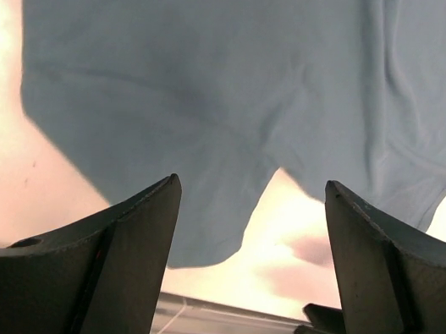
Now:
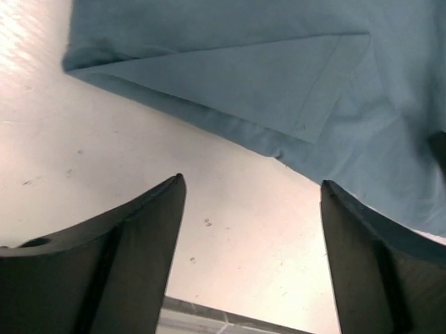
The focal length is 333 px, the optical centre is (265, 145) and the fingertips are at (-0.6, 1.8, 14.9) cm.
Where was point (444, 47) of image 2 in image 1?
[371, 61]
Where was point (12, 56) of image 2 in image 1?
out of view
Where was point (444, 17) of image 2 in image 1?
[370, 34]
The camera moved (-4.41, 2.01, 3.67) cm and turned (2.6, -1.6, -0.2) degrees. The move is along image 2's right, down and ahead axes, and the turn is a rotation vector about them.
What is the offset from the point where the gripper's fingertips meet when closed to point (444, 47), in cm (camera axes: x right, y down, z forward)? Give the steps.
Match in image 1: (371, 61)
Lens distortion: small
Without the rotation = (371, 61) rotated by (-2.6, 1.6, 0.2) degrees = (380, 77)
Parallax in x = 380 − 444 = -64 px
Pixels from centre = 380 − 265 = 115 px
Depth = (focal length × move right − pixels from centre × move ahead) ÷ parallax = (333 × (-4.41) − 115 × 3.67) ÷ (-64) = (-1468.53 − 422.05) ÷ (-64) = -1890.58 ÷ (-64) = 29.5 cm
Right of the camera ≈ 16.1 cm
Down from the camera ≈ -8.8 cm
From the fingertips = (right, down, depth) − fingertips = (16.1, -8.8, 29.5) − (-0.6, 1.8, 14.9) = (16.7, -10.6, 14.6) cm
Between the fingers? no
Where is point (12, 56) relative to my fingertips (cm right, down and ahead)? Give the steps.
Match in image 1: out of view, so can't triangulate
Estimated depth ≈ 17.4 cm
Right of the camera ≈ -13.4 cm
Down from the camera ≈ -4.8 cm
From the fingertips = (right, down, depth) − fingertips = (-13.4, -4.8, 17.4) − (-0.6, 1.8, 14.9) = (-12.8, -6.6, 2.5) cm
Between the fingers? no
